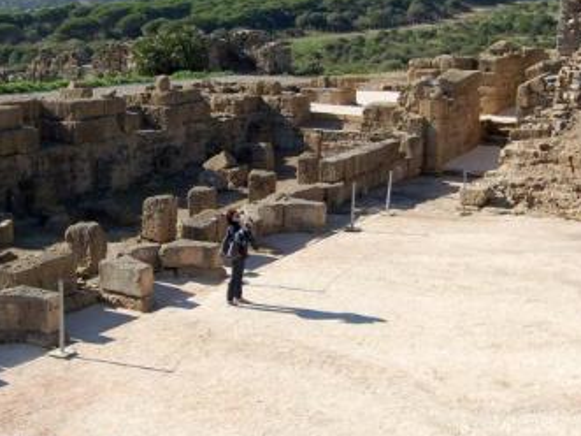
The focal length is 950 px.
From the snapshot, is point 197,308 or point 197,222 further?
point 197,222

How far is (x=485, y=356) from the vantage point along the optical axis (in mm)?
9900

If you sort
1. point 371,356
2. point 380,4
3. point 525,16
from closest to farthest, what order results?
point 371,356 → point 525,16 → point 380,4

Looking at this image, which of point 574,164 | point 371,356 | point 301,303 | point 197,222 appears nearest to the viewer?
point 371,356

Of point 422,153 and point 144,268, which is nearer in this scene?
point 144,268

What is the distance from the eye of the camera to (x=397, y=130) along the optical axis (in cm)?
2218

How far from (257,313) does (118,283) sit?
174 cm

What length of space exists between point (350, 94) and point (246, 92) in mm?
3224

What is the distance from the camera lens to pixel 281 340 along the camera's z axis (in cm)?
1029

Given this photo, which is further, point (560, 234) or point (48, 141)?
point (48, 141)

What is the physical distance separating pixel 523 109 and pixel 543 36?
3365 centimetres

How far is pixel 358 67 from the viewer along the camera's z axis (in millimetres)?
47909

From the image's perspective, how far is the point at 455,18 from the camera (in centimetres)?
7574

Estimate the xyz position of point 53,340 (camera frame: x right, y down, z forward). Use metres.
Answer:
(-2.54, 1.31, 10.08)

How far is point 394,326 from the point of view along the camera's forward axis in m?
10.8

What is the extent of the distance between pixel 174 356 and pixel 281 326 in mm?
1474

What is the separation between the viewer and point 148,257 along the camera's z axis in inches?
498

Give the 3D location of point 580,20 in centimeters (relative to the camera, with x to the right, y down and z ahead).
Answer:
(844, -579, 2840)

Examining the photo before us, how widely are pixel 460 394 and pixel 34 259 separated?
542 cm

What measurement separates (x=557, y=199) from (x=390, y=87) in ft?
52.2

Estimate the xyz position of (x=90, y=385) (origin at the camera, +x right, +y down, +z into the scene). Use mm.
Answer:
(-1912, 1601, 9006)

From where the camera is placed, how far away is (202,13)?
72.8 m

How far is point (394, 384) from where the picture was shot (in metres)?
9.16
